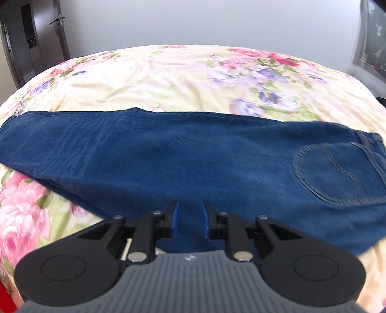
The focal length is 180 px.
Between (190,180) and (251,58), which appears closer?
(190,180)

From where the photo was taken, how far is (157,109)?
344 millimetres

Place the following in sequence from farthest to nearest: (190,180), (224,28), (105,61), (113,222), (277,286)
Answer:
(224,28)
(105,61)
(190,180)
(113,222)
(277,286)

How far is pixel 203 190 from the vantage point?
0.687 feet

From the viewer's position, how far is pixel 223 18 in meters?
1.253

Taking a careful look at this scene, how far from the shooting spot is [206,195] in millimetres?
205

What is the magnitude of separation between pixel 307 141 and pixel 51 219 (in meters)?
0.410

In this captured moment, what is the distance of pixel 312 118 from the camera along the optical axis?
1.033 feet

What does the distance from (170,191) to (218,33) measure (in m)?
1.728

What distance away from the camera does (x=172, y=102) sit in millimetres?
357

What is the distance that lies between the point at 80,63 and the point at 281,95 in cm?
82.9

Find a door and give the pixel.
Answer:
(46, 36)

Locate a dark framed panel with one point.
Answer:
(371, 41)

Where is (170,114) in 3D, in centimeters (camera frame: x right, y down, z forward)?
(-3.4, -8.3, 30.7)

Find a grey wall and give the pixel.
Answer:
[193, 22]

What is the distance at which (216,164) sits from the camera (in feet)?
0.775

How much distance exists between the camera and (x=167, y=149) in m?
0.256

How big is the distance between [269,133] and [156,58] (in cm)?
47.9

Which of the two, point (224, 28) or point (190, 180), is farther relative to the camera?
point (224, 28)

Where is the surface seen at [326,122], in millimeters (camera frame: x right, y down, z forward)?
(243, -68, 250)
